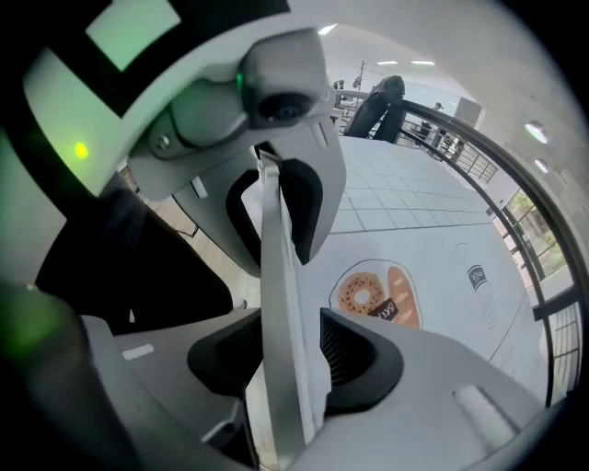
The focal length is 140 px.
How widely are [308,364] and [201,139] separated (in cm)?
20.3

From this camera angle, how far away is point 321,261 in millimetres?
184

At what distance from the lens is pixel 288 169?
90 millimetres

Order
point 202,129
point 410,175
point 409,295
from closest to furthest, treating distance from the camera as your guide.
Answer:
point 202,129
point 409,295
point 410,175

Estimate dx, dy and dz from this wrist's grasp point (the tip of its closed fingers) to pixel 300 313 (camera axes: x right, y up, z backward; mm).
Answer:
(14, -33, -41)

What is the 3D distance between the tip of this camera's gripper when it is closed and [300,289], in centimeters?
6.0

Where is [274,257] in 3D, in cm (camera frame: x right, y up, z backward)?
(-1.2, -1.1, -8.2)

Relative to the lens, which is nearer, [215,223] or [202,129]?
[202,129]

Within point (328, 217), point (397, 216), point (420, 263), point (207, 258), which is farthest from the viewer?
point (207, 258)

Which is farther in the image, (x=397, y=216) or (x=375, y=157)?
(x=375, y=157)

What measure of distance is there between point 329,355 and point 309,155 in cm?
12.0

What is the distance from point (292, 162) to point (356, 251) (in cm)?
15.6

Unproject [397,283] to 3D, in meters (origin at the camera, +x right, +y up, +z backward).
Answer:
(0.141, -0.063, -0.161)

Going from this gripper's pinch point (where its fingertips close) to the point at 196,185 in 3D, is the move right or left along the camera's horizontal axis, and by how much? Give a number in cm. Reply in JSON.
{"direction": "left", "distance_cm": 5.5}

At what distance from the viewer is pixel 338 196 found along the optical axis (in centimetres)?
10.7

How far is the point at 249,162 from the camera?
0.256 ft

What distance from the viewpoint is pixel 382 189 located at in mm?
281

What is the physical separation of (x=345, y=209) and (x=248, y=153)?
0.20 metres

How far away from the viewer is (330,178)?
99mm

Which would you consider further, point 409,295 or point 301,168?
point 409,295

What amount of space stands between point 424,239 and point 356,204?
5.73 inches

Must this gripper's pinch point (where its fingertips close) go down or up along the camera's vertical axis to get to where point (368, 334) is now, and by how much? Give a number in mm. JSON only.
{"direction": "up", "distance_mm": 20}

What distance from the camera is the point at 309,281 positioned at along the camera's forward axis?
6.66 inches

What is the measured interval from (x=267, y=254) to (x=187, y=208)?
6.4 centimetres

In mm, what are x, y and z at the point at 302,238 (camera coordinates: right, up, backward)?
(7, 0, -119)

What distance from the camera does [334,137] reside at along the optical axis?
0.08 m

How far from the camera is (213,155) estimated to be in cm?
6.5
